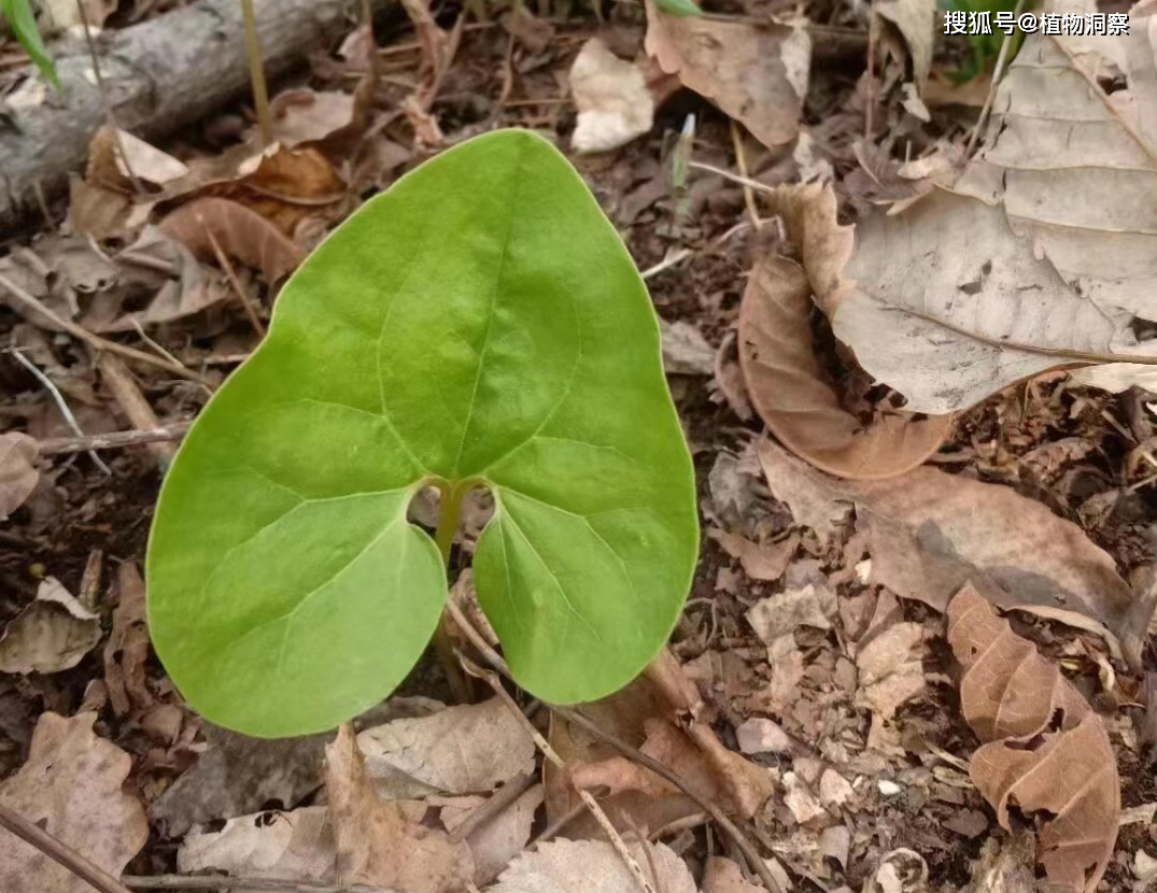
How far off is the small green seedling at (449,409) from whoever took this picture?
9.8 inches.
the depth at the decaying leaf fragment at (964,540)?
11.7 inches.
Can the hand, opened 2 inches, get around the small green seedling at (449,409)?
No.
